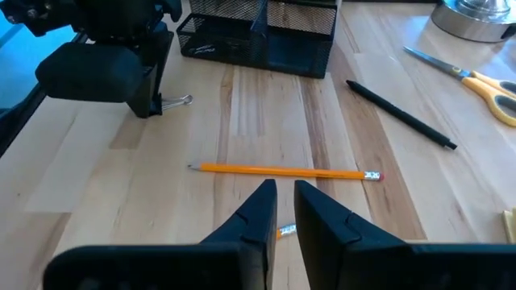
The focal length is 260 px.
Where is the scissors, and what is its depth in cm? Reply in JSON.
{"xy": [472, 78], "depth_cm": 34.5}
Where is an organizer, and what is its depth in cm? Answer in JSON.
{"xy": [260, 34], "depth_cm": 32.8}
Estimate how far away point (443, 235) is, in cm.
22.3
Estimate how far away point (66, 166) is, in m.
0.253
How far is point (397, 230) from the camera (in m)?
0.224
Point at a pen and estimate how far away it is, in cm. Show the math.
Pixel: (401, 114)
Endpoints: (346, 81), (454, 148)
Span in the image = sqrt((454 - 346)**2 + (148 - 81)**2) = 127 px
True span ~ 14.3 cm
Depth = focal length * true span / span in the image = 260 * 14.3 / 127 = 29.3 cm
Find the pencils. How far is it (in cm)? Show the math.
Pixel: (284, 170)
Endpoints: (188, 167), (383, 176)
Span in the image = sqrt((383 - 188)**2 + (176 - 167)**2) = 195 px
True span ~ 18.9 cm
Depth = focal length * true span / span in the image = 260 * 18.9 / 195 = 25.2 cm
